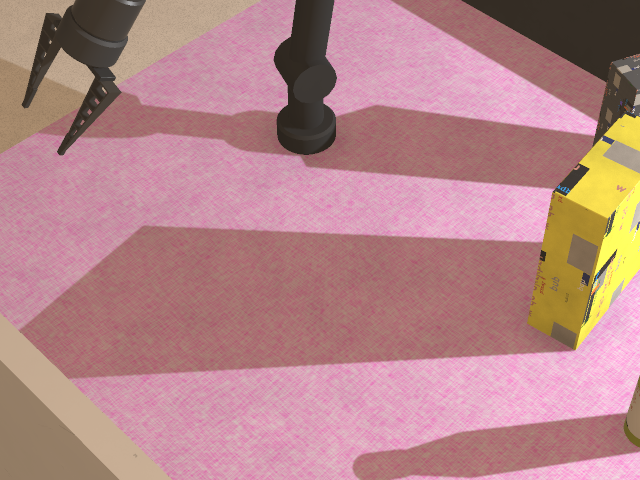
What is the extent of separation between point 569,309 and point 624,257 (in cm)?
9.3

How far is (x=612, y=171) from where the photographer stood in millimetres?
1284

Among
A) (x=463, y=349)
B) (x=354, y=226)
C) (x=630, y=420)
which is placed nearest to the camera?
(x=630, y=420)

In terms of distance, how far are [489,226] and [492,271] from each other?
77 millimetres

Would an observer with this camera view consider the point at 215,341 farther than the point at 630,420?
Yes

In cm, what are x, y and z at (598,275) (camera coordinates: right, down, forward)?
(30.9, 3.9, 132.1)

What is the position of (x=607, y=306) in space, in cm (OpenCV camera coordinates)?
(34.7, 8.0, 143.8)

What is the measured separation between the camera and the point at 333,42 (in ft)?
5.89

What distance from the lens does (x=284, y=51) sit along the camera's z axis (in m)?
1.56

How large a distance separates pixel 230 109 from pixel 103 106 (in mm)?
336

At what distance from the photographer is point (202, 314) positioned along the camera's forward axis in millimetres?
1450

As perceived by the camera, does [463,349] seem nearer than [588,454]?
No

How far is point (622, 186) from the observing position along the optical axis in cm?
126.8

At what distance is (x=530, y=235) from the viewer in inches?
60.26

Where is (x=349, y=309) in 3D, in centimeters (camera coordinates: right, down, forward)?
(3.6, 8.5, 145.3)

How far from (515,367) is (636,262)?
210mm

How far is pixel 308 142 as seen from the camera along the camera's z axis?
1612mm

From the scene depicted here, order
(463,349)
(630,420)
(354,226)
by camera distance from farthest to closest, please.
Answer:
(354,226), (463,349), (630,420)

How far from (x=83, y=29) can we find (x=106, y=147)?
323 mm

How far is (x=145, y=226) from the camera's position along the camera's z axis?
1.55 metres

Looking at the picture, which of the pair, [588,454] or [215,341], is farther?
[215,341]

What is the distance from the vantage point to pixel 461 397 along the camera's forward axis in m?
1.36

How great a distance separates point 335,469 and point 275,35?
2.496ft
